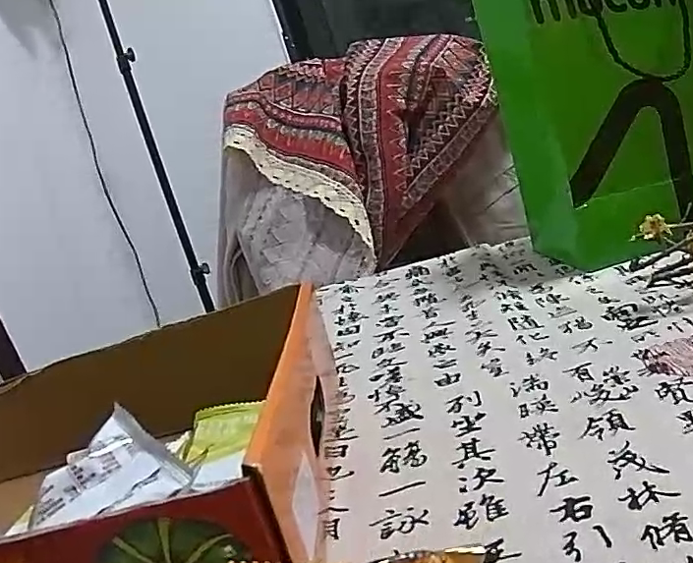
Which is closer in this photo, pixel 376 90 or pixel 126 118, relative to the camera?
pixel 376 90

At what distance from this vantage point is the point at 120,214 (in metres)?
1.847

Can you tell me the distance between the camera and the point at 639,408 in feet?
1.047

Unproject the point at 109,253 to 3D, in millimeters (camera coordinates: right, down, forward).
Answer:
(-633, -93, 1907)

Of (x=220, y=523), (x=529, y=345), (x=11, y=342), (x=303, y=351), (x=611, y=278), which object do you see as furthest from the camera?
(x=11, y=342)

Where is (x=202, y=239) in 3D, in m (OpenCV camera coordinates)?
(-0.362, -0.113, 1.831)

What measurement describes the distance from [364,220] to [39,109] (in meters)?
1.086

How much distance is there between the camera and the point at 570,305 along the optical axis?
1.553 feet

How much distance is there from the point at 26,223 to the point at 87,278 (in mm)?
265

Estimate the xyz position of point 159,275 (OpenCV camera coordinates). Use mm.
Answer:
(-483, -25, 1870)

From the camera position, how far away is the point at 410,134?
45.39 inches

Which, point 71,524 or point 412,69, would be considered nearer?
point 71,524

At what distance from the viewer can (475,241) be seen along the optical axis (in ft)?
4.151

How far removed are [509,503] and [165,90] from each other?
167.8 centimetres

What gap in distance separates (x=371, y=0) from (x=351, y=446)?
1807mm

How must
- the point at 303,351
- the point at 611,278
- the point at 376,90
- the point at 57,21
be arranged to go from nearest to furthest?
1. the point at 303,351
2. the point at 611,278
3. the point at 376,90
4. the point at 57,21

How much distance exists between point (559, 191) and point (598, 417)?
0.813 ft

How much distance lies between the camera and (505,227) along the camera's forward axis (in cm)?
124.2

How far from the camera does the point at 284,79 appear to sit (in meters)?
1.267

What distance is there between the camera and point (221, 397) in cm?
44.1

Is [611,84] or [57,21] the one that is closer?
[611,84]

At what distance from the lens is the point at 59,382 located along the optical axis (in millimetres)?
442

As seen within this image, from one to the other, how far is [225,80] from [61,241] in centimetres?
58.2
